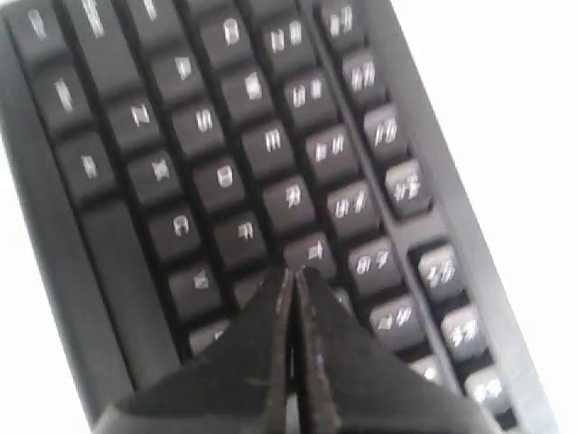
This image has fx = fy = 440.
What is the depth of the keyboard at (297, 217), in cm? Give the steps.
True size ≈ 15.3 cm
Opposite edges: (26, 217), (474, 217)
Apparent size = 474 − 26 = 448 px
Depth = focal length × true size ÷ apparent size = 440 × 15.3 ÷ 448 = 15.0 cm
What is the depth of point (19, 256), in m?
0.166
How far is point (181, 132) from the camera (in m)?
0.150
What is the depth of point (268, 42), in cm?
15.1
